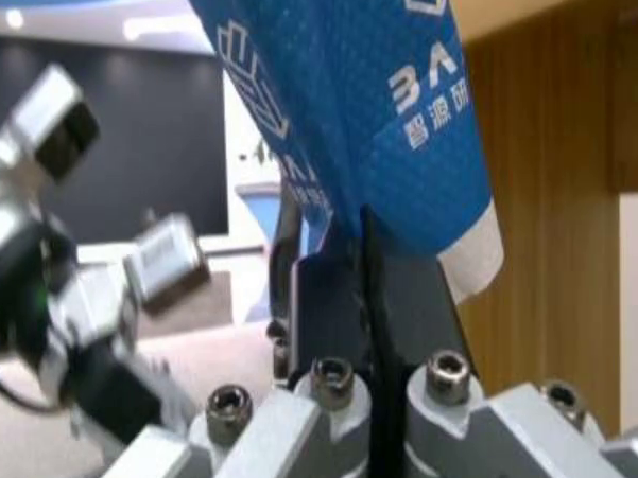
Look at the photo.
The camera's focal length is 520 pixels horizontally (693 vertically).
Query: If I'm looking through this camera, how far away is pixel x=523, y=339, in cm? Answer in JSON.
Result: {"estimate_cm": 71.9}
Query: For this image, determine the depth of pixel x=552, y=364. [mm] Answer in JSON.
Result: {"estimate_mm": 738}
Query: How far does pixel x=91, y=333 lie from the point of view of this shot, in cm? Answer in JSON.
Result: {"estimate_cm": 25.3}
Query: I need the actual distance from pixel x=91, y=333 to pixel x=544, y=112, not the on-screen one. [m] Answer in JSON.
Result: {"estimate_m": 0.603}
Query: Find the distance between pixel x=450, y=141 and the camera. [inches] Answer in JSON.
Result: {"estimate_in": 5.4}
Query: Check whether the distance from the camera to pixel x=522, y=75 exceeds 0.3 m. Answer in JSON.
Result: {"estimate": true}
